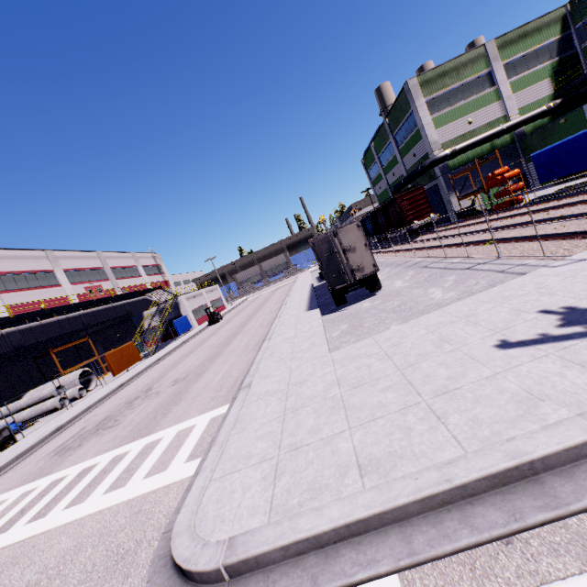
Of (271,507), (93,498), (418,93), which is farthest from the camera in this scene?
(418,93)

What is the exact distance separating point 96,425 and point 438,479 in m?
14.6

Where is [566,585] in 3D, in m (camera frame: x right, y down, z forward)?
(2.06, 2.21, 2.22)

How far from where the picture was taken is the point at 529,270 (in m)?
8.64

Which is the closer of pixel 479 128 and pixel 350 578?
pixel 350 578

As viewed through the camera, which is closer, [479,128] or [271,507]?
[271,507]

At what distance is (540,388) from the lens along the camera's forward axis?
12.6ft

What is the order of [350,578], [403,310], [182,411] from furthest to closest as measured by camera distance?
[403,310]
[182,411]
[350,578]

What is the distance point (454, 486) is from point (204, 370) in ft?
42.3

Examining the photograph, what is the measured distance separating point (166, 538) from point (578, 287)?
8.74m

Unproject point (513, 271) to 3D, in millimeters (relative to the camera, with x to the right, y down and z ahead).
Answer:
(6888, -705, 9203)

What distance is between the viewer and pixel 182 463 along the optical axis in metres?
6.44

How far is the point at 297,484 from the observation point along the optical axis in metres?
4.00

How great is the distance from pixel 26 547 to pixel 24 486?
474 centimetres

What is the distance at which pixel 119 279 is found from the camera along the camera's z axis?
140ft

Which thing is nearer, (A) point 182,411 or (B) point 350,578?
(B) point 350,578

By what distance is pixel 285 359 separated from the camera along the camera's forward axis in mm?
9562

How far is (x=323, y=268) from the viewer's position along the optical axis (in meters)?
15.0

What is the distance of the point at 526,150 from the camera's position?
29406 millimetres

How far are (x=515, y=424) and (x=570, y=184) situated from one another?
27860mm

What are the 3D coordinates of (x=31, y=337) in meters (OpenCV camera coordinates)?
(-24.10, 4.09, 27.02)

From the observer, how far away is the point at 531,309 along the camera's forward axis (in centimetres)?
595

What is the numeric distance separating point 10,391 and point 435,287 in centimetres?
3192
